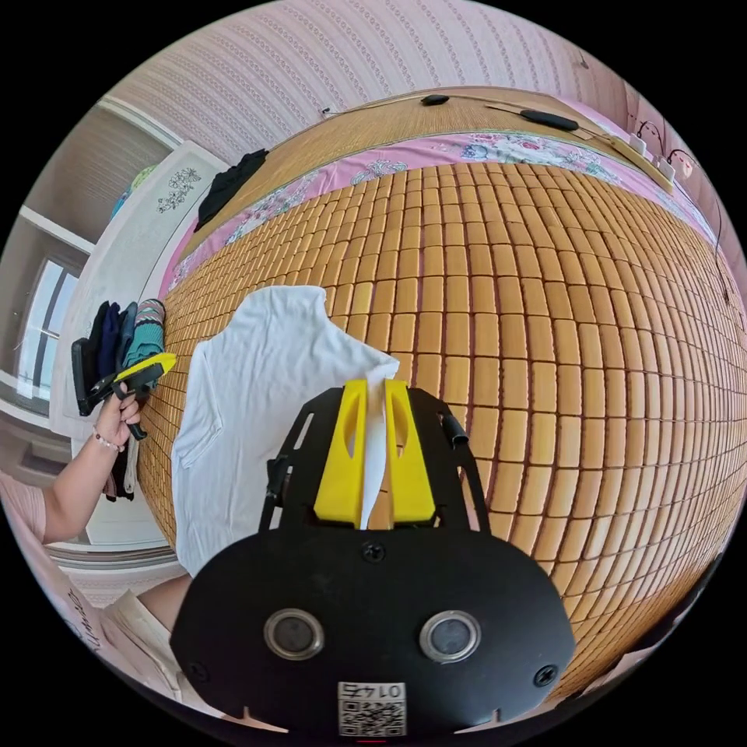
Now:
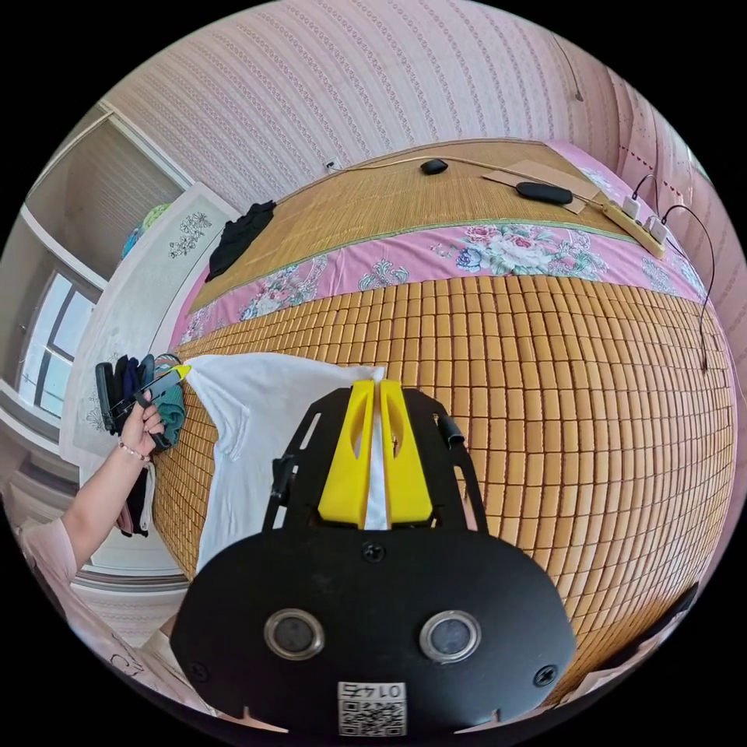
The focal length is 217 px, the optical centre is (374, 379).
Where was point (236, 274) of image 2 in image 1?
[224, 214]
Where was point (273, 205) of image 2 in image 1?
[265, 152]
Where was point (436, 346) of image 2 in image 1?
[443, 213]
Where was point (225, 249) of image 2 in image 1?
[214, 197]
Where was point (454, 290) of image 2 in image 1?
[460, 171]
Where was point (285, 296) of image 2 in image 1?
[272, 211]
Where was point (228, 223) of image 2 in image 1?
[218, 175]
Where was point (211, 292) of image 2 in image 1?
[199, 238]
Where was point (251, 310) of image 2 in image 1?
[236, 234]
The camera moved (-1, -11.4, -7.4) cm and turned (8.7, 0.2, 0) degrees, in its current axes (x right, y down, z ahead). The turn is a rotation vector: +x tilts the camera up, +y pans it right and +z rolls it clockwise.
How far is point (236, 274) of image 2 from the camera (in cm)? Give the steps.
Same point in image 1: (224, 214)
Lens distortion: too large to triangulate
Depth ~ 76.6 cm
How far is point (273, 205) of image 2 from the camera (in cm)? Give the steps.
Same point in image 1: (265, 152)
Lens distortion: too large to triangulate
Depth ~ 96.3 cm
